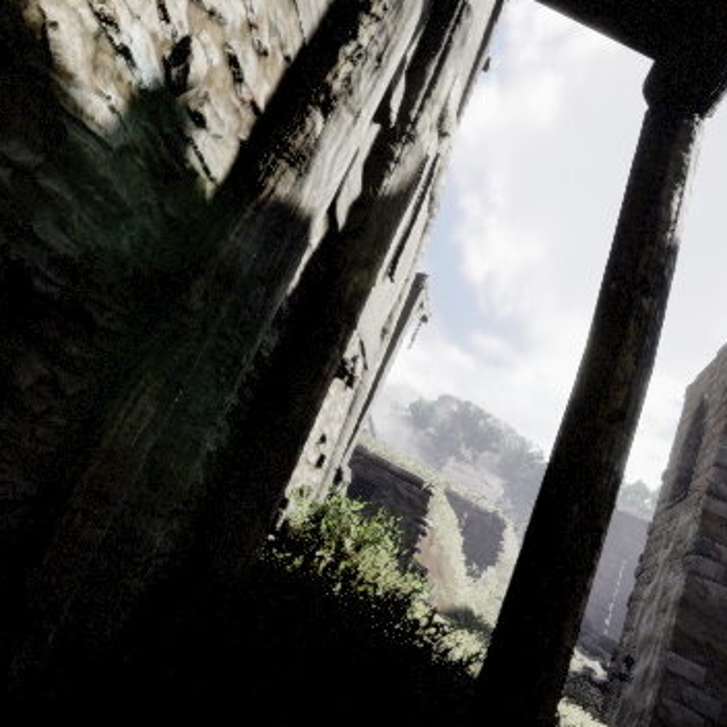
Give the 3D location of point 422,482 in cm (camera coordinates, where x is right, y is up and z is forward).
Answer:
(163, -328, 1972)

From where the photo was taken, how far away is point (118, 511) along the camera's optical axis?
90.3 inches

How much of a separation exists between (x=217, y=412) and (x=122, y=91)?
50.7 inches

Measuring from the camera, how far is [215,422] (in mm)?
2622

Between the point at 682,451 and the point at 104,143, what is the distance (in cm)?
2123

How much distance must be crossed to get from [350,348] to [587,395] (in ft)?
11.4

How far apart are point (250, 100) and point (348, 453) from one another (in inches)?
343

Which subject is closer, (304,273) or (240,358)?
(240,358)

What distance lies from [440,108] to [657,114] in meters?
1.58

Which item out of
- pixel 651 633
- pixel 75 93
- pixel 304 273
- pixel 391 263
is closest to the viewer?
pixel 75 93

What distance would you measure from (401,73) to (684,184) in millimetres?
2148

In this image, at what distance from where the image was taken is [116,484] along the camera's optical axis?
2290mm

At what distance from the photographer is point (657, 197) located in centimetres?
460

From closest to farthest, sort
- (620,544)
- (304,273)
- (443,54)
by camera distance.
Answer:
(304,273), (443,54), (620,544)

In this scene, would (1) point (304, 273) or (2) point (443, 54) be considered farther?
(2) point (443, 54)

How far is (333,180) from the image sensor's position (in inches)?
109

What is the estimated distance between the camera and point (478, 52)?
8.03 meters

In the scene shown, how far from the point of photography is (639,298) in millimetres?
4425

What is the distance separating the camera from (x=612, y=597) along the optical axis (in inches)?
1809

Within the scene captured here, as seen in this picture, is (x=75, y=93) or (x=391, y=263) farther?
(x=391, y=263)

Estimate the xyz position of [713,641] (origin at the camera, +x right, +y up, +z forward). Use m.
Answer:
(7.22, -5.63, 15.21)

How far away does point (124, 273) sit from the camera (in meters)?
2.10

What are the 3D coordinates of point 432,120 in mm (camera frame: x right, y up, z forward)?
(544, 1910, 5019)
